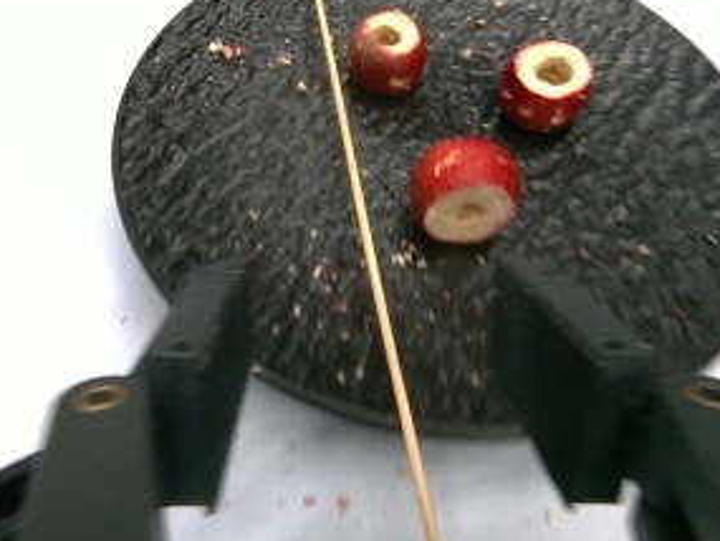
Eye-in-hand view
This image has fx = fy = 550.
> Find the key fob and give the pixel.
Not in view
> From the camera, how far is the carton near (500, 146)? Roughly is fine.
Carton not visible
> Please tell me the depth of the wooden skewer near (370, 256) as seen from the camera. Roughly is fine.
6 in
